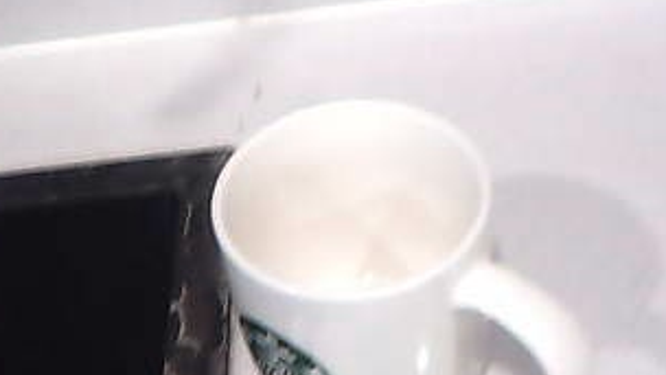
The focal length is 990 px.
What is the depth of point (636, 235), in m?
0.398
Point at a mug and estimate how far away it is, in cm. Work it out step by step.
Location: (351, 209)
Edge pixels: (253, 357), (488, 244)
Apparent size = √((488 − 253)² + (357 − 244)²) = 261 px
True size ≈ 8.4 cm
Distance = focal length × true size / apparent size = 990 × 8.4 / 261 = 31.9 cm
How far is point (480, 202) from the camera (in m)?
0.296
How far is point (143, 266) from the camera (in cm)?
47.0
